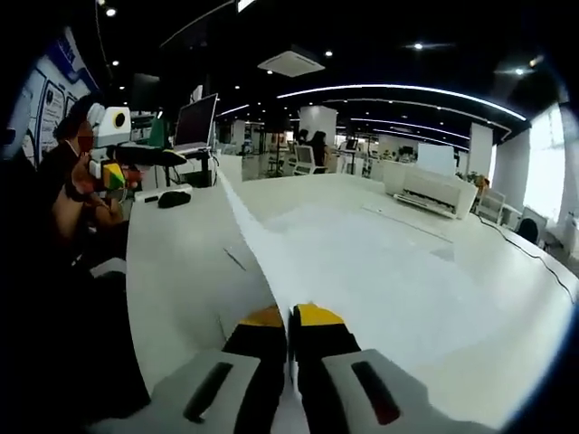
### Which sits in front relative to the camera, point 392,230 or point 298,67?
point 392,230

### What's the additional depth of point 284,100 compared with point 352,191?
165 inches

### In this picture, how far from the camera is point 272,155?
194 inches

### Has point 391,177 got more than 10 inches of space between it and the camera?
yes

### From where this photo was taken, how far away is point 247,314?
7 inches

